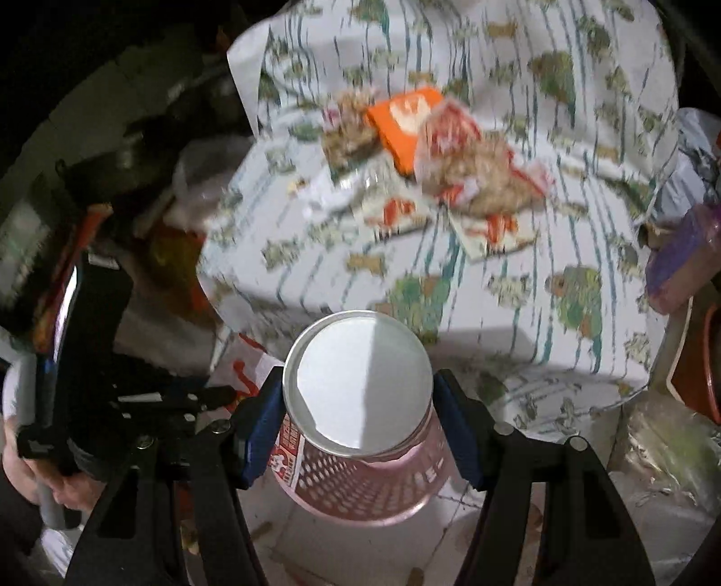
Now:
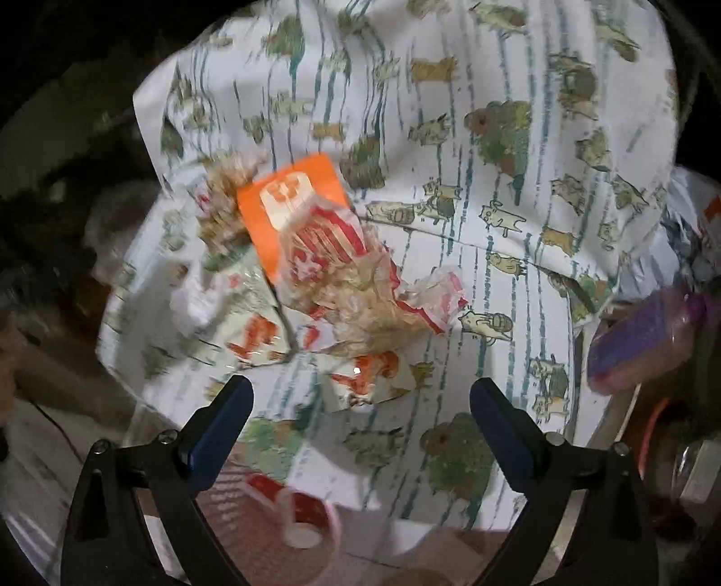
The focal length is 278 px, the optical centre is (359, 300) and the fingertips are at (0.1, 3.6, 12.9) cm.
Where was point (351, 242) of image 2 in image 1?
[473, 132]
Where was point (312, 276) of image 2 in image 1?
[451, 150]
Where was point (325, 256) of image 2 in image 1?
[460, 134]
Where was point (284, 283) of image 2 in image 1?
[422, 162]
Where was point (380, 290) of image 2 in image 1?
[501, 160]
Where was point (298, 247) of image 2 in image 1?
[438, 130]
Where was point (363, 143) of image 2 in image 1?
[453, 85]
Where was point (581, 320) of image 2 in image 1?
[635, 219]
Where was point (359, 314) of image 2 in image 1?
[492, 173]
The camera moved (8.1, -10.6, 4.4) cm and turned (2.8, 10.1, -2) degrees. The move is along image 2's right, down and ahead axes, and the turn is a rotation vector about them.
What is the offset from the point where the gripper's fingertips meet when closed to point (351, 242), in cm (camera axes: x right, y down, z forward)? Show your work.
In image 1: (473, 132)
Lens distortion: too large to triangulate
Depth ≈ 18.3 cm
Right of the camera = (x − centre x) × depth / focal length = (351 − 359) × 18.3 / 278 = -0.5 cm
Down from the camera = (y − centre y) × depth / focal length = (242 − 300) × 18.3 / 278 = -3.8 cm
From the fingertips = (right, down, depth) − fingertips = (-0.5, -3.8, 18.3) − (0.1, 3.6, 12.9) = (-0.6, -7.4, 5.4) cm
Between the fingers? no
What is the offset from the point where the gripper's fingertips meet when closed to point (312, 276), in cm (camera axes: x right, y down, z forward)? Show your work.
In image 1: (451, 150)
Lens distortion: too large to triangulate
Depth ≈ 18.2 cm
Right of the camera = (x − centre x) × depth / focal length = (312 − 359) × 18.2 / 278 = -3.1 cm
Down from the camera = (y − centre y) × depth / focal length = (276 − 300) × 18.2 / 278 = -1.6 cm
From the fingertips = (right, down, depth) − fingertips = (-3.1, -1.6, 18.2) − (0.1, 3.6, 12.9) = (-3.2, -5.2, 5.3) cm
Between the fingers? no
